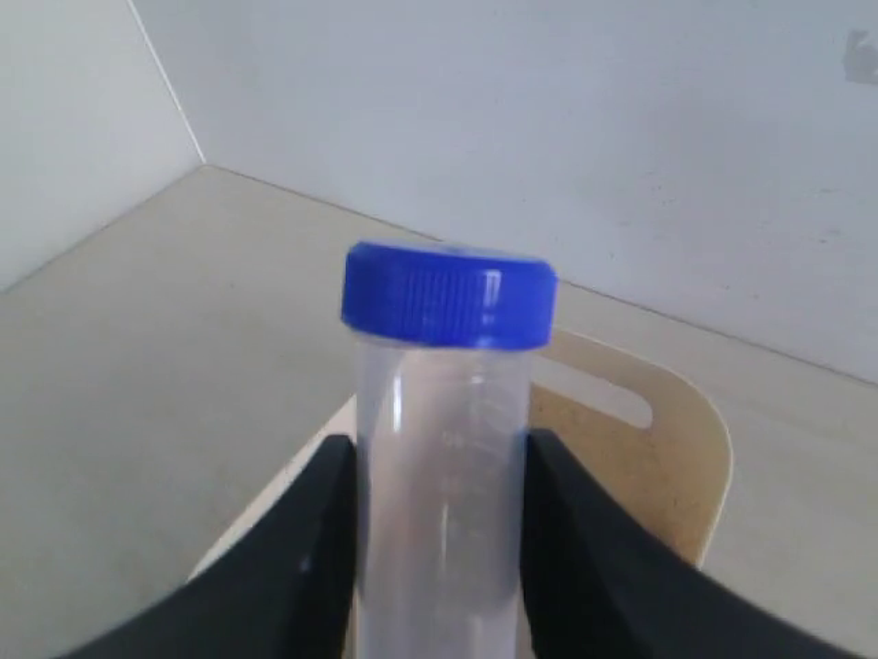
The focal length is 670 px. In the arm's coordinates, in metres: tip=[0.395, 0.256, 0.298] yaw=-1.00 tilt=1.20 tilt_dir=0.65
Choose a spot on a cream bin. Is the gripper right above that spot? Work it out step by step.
Cream bin: at (646, 467)
Going straight down, the gripper lands at: (434, 481)
Error right in the picture ≈ 0.076 m
Error up in the picture ≈ 0.157 m
Picture right, in the arm's axes = (cos(yaw), sin(yaw)) = (cos(-1.00), sin(-1.00)) = (0.540, -0.841)
Picture up, in the arm's axes = (-sin(yaw), cos(yaw)) = (0.841, 0.540)
Move = error right × picture right + error up × picture up = 0.076 × (0.540, -0.841) + 0.157 × (0.841, 0.540) = (0.173, 0.021) m
Target = tip + move = (0.395, 0.256) + (0.173, 0.021) = (0.568, 0.277) m
Distance to move = √(0.173² + 0.021²) = 0.174 m
Lined up (within 0.02 m)? 0.174 ≥ 0.02, so no
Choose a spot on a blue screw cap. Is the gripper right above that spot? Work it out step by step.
Blue screw cap: at (447, 297)
Going straight down, the gripper lands at: (434, 481)
Error right in the picture ≈ 0.009 m
Error up in the picture ≈ 0.003 m
Picture right, in the arm's axes = (cos(yaw), sin(yaw)) = (cos(-1.00), sin(-1.00)) = (0.540, -0.841)
Picture up, in the arm's axes = (-sin(yaw), cos(yaw)) = (0.841, 0.540)
Move = error right × picture right + error up × picture up = 0.009 × (0.540, -0.841) + 0.003 × (0.841, 0.540) = (0.007, -0.006) m
Target = tip + move = (0.395, 0.256) + (0.007, -0.006) = (0.402, 0.250) m
Distance to move = √(0.007² + (-0.006)²) = 0.009 m
Lined up (within 0.02 m)? 0.009 < 0.02, so yes
